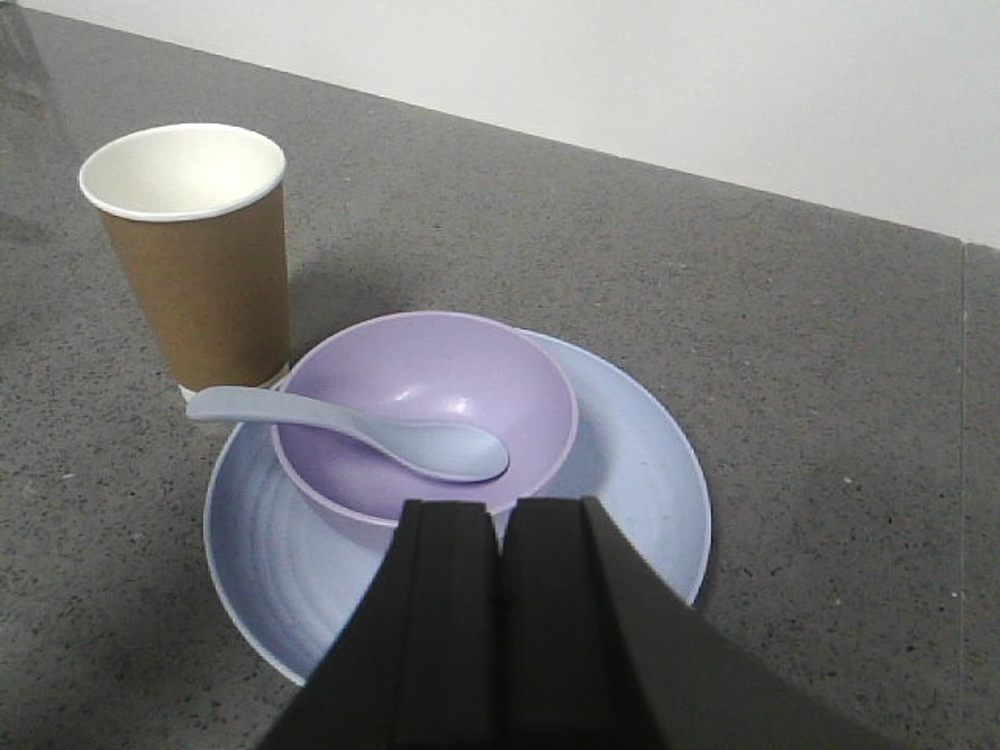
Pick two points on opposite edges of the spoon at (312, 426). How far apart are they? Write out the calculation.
Actual size ≈ 15.3 cm
Edge pixels: (186, 404), (508, 461)
Size in pixels = sqrt((508 - 186)^2 + (461 - 404)^2) = 327 px
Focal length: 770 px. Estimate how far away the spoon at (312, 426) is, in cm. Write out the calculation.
Distance from the camera = focal length * actual size / size in pixels = 770 * 15.3 / 327 = 36.0 cm
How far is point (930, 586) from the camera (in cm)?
36.0
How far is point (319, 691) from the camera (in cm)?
7.4
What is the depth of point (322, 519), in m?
0.325
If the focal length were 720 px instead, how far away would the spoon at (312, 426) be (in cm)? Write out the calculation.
Distance from the camera = focal length * actual size / size in pixels = 720 * 15.3 / 327 = 33.7 cm
